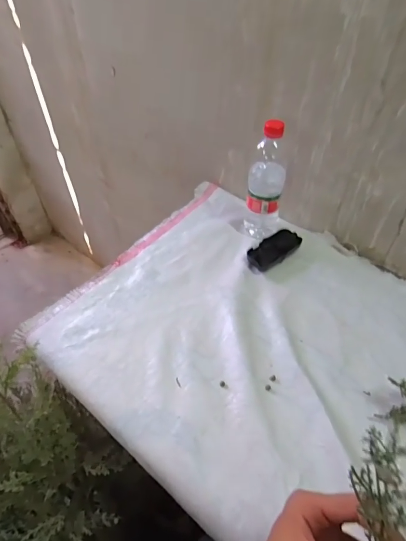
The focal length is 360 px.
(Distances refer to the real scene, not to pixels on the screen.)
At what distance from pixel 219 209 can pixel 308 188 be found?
190 millimetres

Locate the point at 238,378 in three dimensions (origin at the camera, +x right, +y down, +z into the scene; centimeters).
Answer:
(5.1, 15.5, 51.7)

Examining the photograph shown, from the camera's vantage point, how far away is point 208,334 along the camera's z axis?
0.568m

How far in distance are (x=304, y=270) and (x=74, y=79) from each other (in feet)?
2.577

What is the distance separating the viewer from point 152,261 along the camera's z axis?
674 mm

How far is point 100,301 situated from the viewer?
612mm

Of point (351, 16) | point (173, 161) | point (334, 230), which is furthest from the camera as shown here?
point (173, 161)

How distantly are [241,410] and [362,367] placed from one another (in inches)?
7.70

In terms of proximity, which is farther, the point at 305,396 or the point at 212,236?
the point at 212,236

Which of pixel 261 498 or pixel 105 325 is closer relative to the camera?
pixel 261 498

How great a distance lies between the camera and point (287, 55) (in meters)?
0.567

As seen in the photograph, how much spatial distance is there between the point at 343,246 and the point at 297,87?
0.977 feet

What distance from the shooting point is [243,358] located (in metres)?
0.537

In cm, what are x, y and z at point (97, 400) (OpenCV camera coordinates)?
(-14.8, 18.2, 50.7)

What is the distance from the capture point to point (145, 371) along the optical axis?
0.527 m

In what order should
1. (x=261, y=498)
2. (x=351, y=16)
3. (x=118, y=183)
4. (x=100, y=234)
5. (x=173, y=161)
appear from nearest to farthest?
(x=261, y=498)
(x=351, y=16)
(x=173, y=161)
(x=118, y=183)
(x=100, y=234)

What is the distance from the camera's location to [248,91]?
0.641 meters

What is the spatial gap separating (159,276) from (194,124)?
35.7cm

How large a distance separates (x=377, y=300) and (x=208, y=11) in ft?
1.845

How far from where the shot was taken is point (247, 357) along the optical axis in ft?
1.766

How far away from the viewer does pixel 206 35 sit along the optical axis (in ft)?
2.066

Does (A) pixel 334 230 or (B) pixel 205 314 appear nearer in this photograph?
(B) pixel 205 314

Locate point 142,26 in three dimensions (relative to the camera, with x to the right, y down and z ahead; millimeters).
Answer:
(-120, -482, 713)
